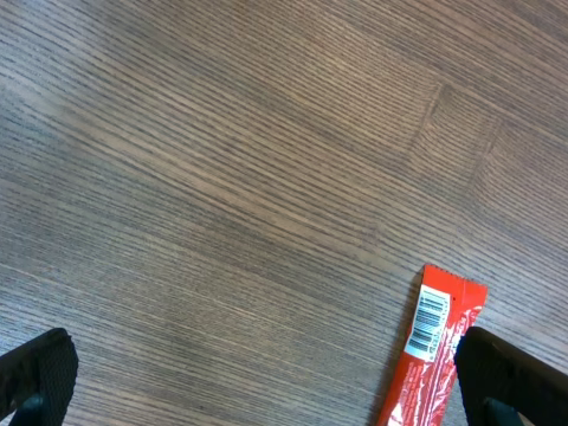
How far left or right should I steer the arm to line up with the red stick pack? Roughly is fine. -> Right: 3 inches.
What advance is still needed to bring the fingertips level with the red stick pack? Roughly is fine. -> Approx. 3 inches.
